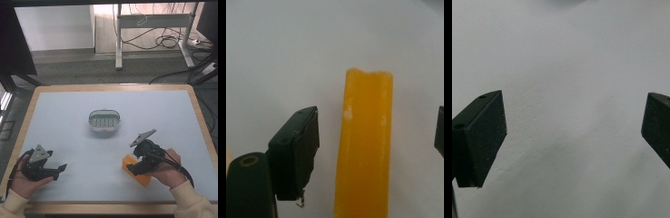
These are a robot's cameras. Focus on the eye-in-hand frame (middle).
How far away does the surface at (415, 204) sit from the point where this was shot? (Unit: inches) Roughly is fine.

Its depth is about 6in.

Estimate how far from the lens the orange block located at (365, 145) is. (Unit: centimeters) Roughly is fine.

Close to 11cm.

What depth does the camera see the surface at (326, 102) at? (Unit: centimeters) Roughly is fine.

I'd estimate 19cm.

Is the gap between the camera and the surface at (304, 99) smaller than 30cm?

Yes

